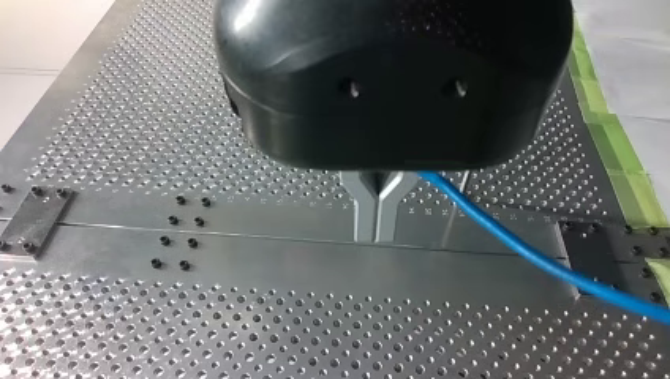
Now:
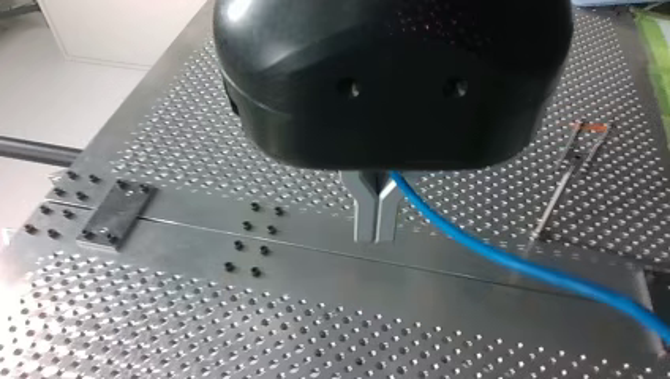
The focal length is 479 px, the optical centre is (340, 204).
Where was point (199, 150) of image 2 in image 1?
[118, 149]
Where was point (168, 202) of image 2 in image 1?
[88, 205]
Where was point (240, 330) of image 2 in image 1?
[172, 325]
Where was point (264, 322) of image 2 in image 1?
[196, 314]
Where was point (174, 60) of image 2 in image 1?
[87, 60]
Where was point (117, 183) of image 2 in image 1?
[33, 191]
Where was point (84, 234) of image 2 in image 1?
[0, 246]
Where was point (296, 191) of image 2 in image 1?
[222, 181]
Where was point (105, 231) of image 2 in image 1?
[21, 241]
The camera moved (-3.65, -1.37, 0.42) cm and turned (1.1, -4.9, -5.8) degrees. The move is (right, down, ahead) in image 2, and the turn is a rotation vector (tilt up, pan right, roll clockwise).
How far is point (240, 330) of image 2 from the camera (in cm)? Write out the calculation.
Same point in image 1: (172, 325)
Lens distortion: small
With the camera's turn undone = (172, 325) rotated by (-1.1, 4.9, 5.8) degrees = (205, 316)
Disparity in x = 205 − 240 = -35 px
Pixels from centre = 205 − 340 = -135 px
Depth = (focal length × move right − pixels from centre × move ahead) / disparity = (479 × (-3.65) − (-135) × 0.42) / (-35) = (-1748.35 − (-56.7)) / (-35) = -1691.65 / (-35) = 48.3 cm
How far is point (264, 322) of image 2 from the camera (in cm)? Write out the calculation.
Same point in image 1: (196, 314)
Lens distortion: small
With the camera's turn undone = (196, 314) rotated by (-1.1, 4.9, 5.8) degrees = (229, 308)
Disparity in x = 229 − 264 = -35 px
Pixels from centre = 229 − 340 = -111 px
Depth = (focal length × move right − pixels from centre × move ahead) / disparity = (479 × (-3.65) − (-111) × 0.42) / (-35) = (-1748.35 − (-46.62)) / (-35) = -1701.73 / (-35) = 48.6 cm
